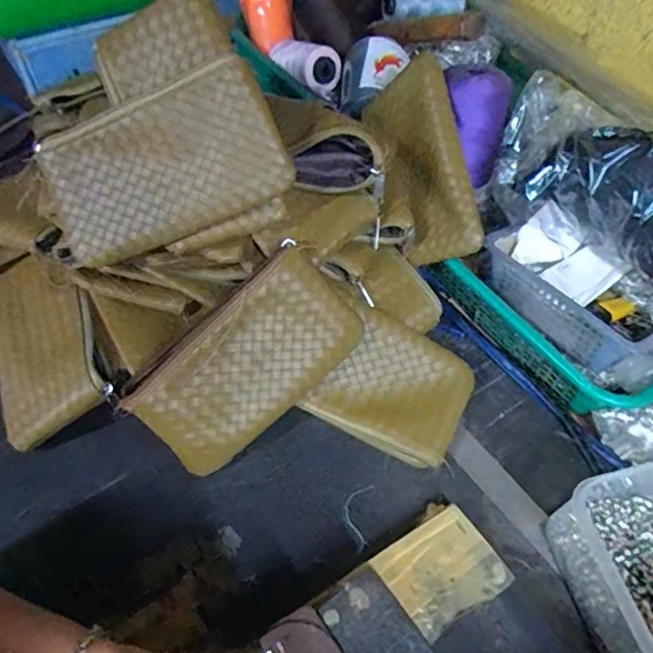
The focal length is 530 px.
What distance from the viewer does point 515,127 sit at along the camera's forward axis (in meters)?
0.55

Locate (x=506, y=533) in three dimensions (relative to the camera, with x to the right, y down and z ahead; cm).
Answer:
(15.6, 18.0, 46.7)

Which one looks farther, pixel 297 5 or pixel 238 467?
pixel 297 5

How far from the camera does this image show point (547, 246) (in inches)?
21.39

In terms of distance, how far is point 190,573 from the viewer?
42.5 cm

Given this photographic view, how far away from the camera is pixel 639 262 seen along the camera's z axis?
1.604 ft

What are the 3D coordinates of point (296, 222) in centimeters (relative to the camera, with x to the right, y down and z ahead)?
(-2.9, -9.5, 48.8)

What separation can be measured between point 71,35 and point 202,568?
87.9 centimetres

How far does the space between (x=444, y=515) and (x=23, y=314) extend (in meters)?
0.43

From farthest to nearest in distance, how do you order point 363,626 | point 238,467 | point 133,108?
point 238,467 → point 133,108 → point 363,626

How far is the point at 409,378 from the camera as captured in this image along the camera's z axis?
51.0 centimetres

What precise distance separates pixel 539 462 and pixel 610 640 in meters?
0.15

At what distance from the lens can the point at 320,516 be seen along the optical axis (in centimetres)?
46.8

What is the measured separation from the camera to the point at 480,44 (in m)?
0.72

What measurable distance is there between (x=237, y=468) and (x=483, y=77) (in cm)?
44.8

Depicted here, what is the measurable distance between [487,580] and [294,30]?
723 millimetres

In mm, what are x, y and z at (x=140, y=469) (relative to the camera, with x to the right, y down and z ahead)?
(-170, 130, 477)

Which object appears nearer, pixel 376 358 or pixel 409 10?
pixel 376 358

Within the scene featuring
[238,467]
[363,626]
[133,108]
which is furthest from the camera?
[238,467]

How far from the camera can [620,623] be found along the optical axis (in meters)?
0.41

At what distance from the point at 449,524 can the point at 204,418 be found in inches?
8.76

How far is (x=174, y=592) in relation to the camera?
41.5cm

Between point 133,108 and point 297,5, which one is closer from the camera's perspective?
point 133,108
